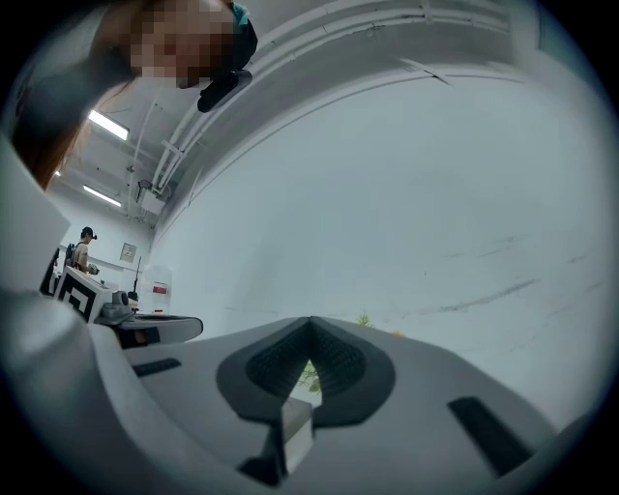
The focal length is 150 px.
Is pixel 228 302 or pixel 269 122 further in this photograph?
pixel 269 122

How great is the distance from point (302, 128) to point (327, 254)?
68.5cm

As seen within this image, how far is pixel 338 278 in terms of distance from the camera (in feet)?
1.173

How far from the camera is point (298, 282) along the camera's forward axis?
0.408 meters

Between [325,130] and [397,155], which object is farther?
[325,130]

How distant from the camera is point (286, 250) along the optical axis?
45.9cm

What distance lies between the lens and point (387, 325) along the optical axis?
0.273 m

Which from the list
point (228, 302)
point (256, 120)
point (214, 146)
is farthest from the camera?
point (214, 146)

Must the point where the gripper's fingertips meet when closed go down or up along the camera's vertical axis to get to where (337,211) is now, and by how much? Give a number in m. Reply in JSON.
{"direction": "up", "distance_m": 0.150}

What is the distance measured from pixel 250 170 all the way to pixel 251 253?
522mm

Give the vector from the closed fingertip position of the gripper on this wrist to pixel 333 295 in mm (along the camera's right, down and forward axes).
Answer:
(60, 72, 244)

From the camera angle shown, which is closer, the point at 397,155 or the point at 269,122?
the point at 397,155

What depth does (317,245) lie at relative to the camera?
1.349 feet

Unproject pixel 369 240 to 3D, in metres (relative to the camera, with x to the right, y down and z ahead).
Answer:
(0.142, -0.011, 0.345)

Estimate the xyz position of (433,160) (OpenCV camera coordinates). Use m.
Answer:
(0.341, -0.238, 0.305)

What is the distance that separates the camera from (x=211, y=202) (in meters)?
0.916

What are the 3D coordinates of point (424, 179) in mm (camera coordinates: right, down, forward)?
(294, -172, 310)

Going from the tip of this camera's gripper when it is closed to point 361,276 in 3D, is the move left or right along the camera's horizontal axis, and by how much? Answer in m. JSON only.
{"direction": "right", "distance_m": 0.123}

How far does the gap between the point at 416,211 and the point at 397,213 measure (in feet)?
0.148

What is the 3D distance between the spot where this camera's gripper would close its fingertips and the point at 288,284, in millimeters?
328

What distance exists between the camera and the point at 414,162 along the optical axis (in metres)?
0.332

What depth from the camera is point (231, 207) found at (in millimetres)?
727

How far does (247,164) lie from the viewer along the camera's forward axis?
2.615 feet

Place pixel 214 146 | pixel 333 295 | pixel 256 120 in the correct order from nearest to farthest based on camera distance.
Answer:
pixel 333 295
pixel 256 120
pixel 214 146

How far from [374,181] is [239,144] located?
4.180 feet

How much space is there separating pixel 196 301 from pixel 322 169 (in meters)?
0.916

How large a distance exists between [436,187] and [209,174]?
5.598ft
